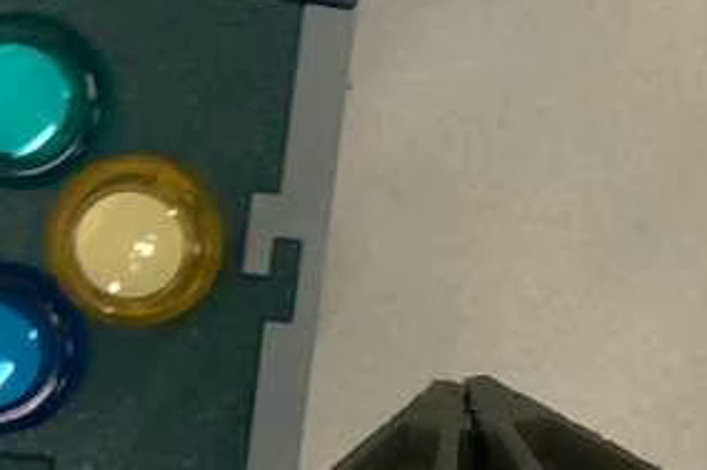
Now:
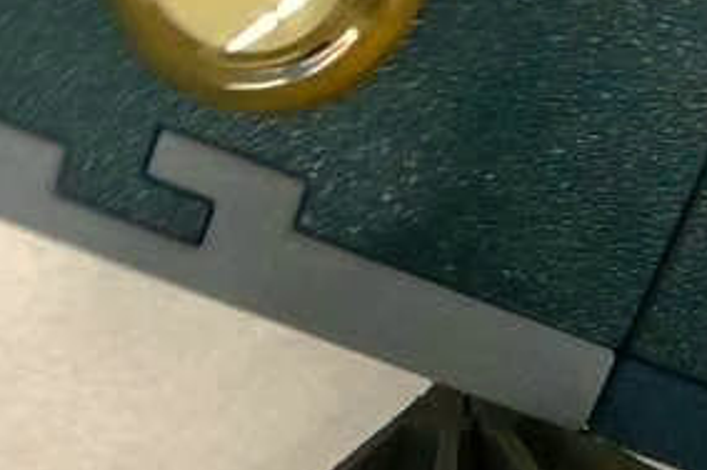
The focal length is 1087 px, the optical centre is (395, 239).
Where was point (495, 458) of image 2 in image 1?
on the gripper
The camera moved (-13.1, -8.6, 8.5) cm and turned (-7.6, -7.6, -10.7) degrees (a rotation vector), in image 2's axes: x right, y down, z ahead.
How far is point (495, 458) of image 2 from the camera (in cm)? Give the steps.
Same point in image 1: it moves with the camera, so can't triangulate
Estimated depth ≈ 11.4 cm
